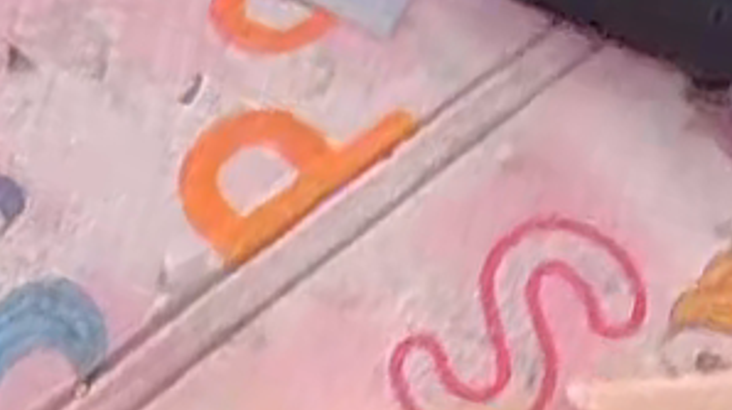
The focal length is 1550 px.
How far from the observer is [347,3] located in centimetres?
78.7

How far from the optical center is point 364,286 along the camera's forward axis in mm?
742

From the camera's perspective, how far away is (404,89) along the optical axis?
781mm

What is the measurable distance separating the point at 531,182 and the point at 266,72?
0.472 ft

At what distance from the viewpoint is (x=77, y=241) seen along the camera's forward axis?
0.738m

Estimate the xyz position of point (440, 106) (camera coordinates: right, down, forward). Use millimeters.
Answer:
(38, -50, 780)

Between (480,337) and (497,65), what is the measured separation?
14.3 cm

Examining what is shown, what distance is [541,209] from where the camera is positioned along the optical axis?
0.758 m

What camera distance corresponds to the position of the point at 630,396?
722 mm

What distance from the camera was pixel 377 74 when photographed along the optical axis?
78.1 centimetres

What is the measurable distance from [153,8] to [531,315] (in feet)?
0.835

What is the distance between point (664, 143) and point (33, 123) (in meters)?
0.312

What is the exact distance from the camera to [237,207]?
755 millimetres

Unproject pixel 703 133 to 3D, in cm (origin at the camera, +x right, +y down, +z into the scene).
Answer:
(16.9, -3.6, 77.3)

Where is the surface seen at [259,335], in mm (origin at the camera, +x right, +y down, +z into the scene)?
(-49, 59, 713)

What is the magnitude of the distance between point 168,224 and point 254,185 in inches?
1.86

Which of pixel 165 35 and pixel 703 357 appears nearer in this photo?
pixel 703 357

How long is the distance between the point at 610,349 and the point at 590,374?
16 mm

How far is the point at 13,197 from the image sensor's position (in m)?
0.745

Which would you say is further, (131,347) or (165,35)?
(165,35)

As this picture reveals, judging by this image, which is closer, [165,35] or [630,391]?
[630,391]
